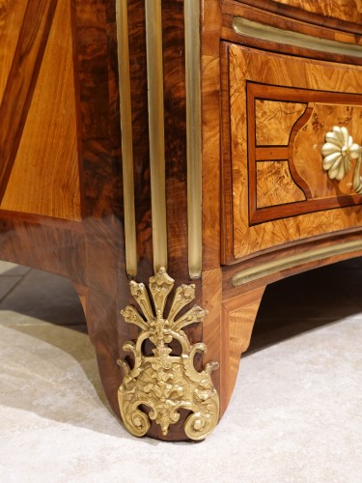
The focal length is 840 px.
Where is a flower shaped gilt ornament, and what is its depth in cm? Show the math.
Pixel: (164, 366)
Endpoints: (156, 273), (166, 434)
Span in the image = √((166 − 156)² + (434 − 273)²) = 161 px
Real span ≈ 15.0 cm
Depth = focal length × real span / span in the image = 840 × 15.0 / 161 = 78.3 cm
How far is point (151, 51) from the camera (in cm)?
74.1
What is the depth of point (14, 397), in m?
0.887
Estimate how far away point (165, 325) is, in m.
0.781
